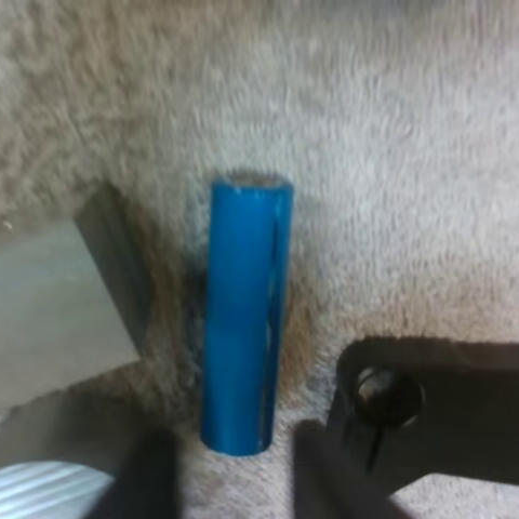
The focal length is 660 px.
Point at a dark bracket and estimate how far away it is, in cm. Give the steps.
Pixel: (425, 406)
Opposite edges: (433, 340), (433, 471)
Apparent span = 471 - 340 = 131 px
True span ≈ 3.2 cm
Depth = focal length * true span / apparent span = 660 * 3.2 / 131 = 16.1 cm
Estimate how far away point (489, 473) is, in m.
0.160
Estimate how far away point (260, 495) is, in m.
0.178
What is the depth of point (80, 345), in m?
0.119
